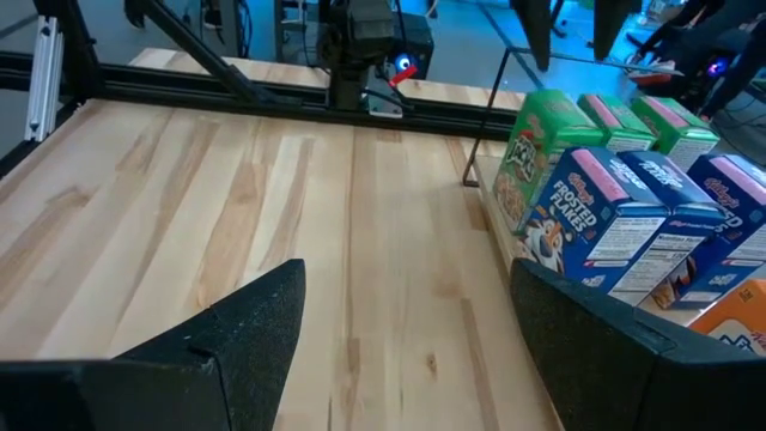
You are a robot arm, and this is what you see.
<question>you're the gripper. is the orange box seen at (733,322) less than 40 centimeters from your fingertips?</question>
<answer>Yes</answer>
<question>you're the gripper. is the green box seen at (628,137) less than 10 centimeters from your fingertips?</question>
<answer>No</answer>
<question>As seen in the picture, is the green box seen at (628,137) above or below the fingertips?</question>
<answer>Above</answer>
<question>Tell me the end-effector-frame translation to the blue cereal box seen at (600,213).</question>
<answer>13.4 centimeters to the right, then 3.6 centimeters down, then 14.4 centimeters forward</answer>
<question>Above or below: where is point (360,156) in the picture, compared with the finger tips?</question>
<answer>Above</answer>
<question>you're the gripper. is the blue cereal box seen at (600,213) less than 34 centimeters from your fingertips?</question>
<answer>Yes</answer>
